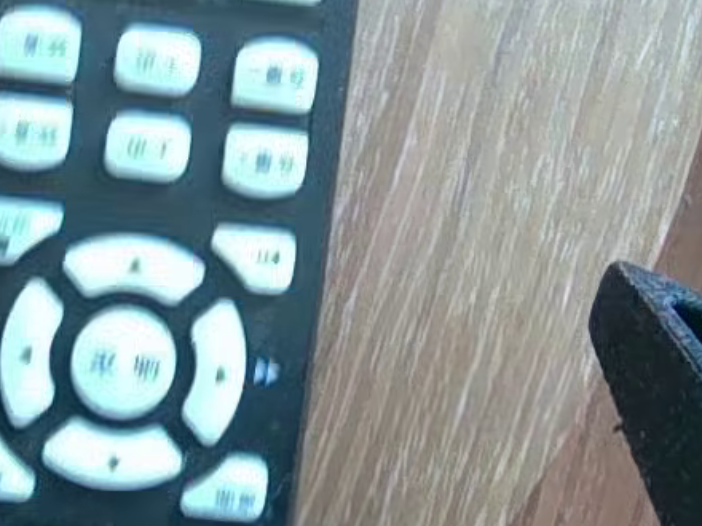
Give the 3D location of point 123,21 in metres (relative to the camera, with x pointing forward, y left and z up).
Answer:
(0.124, 0.028, 0.030)

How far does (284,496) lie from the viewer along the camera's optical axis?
0.132 meters

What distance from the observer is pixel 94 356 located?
0.123 m

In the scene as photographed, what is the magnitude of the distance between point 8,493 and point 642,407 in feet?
0.238

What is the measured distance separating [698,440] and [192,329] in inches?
2.21

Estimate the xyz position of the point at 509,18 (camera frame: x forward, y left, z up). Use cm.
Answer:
(15.9, -2.1, 3.5)

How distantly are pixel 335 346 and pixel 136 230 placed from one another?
38mm

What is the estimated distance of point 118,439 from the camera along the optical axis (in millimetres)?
124

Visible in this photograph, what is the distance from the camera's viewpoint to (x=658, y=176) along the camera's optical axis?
0.547ft

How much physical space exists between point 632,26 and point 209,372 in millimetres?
83

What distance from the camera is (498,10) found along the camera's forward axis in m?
0.158

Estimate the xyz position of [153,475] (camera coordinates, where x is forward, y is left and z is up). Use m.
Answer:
(0.125, 0.025, -0.026)

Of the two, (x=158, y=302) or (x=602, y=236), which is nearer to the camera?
(x=158, y=302)

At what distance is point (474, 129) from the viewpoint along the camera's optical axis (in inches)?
6.19

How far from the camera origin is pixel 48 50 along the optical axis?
0.121 metres

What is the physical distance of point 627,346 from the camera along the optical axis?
0.124 m

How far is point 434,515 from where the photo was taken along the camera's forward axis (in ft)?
0.509

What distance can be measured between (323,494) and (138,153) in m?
0.057
